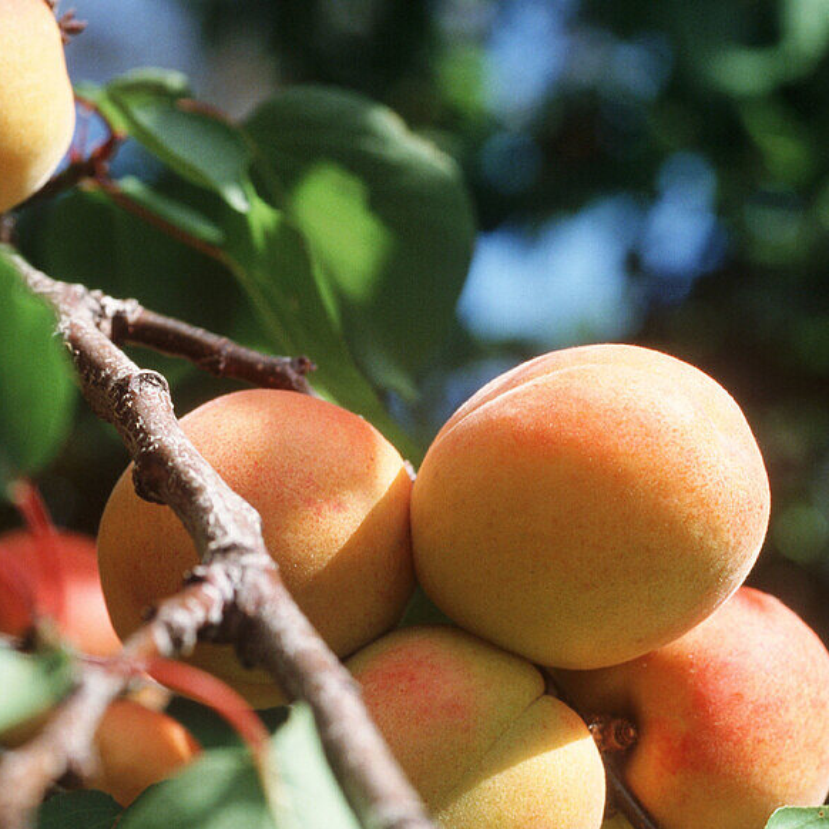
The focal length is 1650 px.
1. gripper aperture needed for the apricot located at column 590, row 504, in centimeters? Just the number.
4.7
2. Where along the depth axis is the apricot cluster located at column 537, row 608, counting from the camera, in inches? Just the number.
8.7
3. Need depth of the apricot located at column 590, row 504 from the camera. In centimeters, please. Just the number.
21.4
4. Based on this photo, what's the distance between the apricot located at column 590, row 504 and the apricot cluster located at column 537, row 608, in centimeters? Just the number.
1.6
